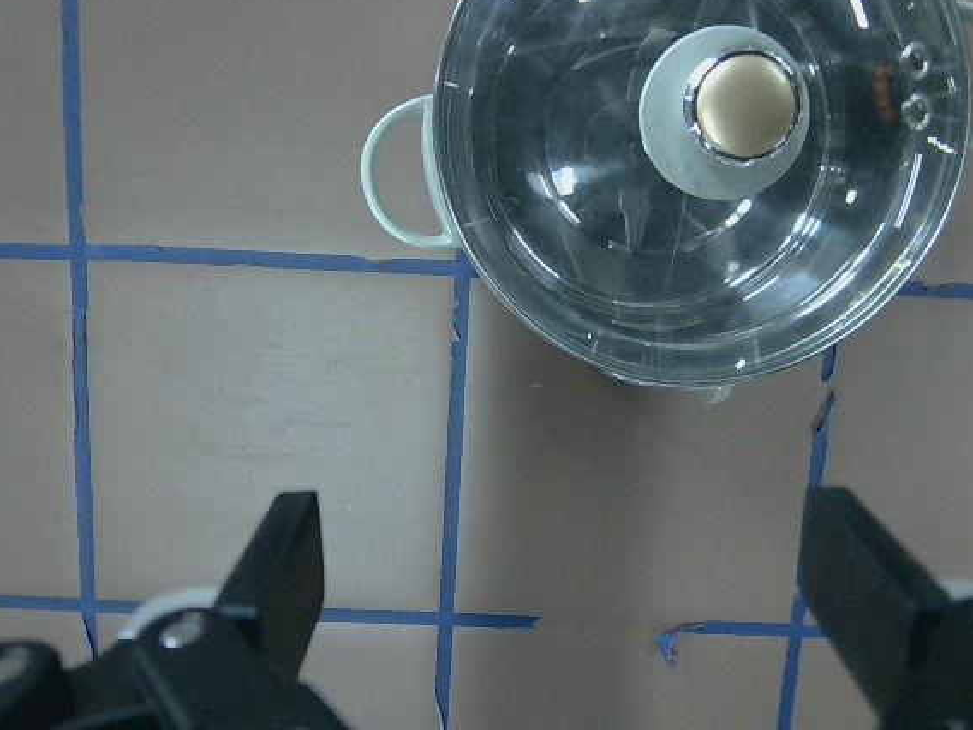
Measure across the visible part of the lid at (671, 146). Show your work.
True size ~ 23.5 cm
Endpoints: (437, 146), (965, 146)
Apparent size = 965 - 437 = 528 px
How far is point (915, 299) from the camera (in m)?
0.509
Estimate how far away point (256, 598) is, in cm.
11.0
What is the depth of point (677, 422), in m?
0.519
